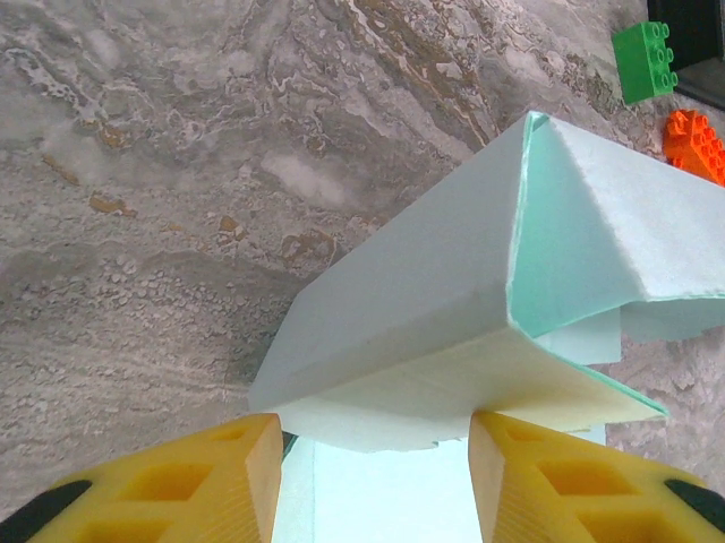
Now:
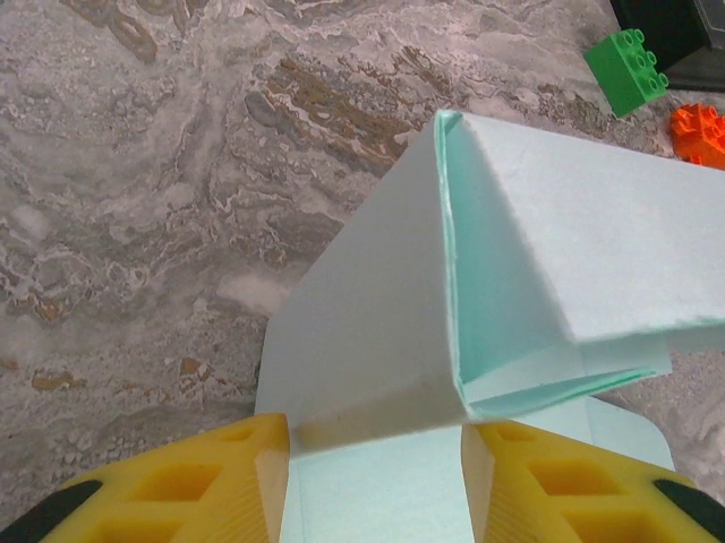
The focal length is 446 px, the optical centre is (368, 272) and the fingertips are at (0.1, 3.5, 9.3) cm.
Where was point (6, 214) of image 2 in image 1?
[81, 33]
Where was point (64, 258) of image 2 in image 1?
[130, 93]
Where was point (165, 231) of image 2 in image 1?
[224, 93]
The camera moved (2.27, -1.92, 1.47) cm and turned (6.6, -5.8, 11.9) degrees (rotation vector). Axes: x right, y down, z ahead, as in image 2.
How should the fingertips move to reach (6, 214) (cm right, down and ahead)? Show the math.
Match in image 1: (81, 33)
Lens distortion: small
With the camera's turn undone = (81, 33) rotated by (-6.6, 5.8, -11.9) degrees = (119, 159)
Disparity in x = 119 - 6 = 113 px
Pixels from centre = 119 - 368 = -249 px
Depth = (focal length × move right - pixels from centre × move ahead) / disparity = (446 × 2.27 - (-249) × 1.47) / 113 = (1012.42 - (-366.03)) / 113 = 1378.45 / 113 = 12.2 cm
Right of the camera = (x - centre x) × depth / focal length = (6 - 368) × 12.2 / 446 = -9.9 cm
Down from the camera = (y - centre y) × depth / focal length = (214 - 272) × 12.2 / 446 = -1.6 cm
From the fingertips = (right, down, depth) - fingertips = (-9.9, -1.6, 12.2) - (0.1, 3.5, 9.3) = (-10.0, -5.1, 2.9) cm
Between the fingers? no
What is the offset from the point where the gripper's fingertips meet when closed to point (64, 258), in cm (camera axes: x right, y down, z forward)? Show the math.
Match in image 1: (130, 93)
Lens distortion: small
With the camera's turn undone = (130, 93) rotated by (-6.6, 5.8, -11.9) degrees = (168, 201)
Disparity in x = 168 - 64 = 104 px
Pixels from centre = 168 - 368 = -200 px
Depth = (focal length × move right - pixels from centre × move ahead) / disparity = (446 × 2.27 - (-200) × 1.47) / 104 = (1012.42 - (-294)) / 104 = 1306.42 / 104 = 12.6 cm
Right of the camera = (x - centre x) × depth / focal length = (64 - 368) × 12.6 / 446 = -8.6 cm
Down from the camera = (y - centre y) × depth / focal length = (258 - 272) × 12.6 / 446 = -0.4 cm
From the fingertips = (right, down, depth) - fingertips = (-8.6, -0.4, 12.6) - (0.1, 3.5, 9.3) = (-8.7, -3.9, 3.3) cm
Between the fingers? no
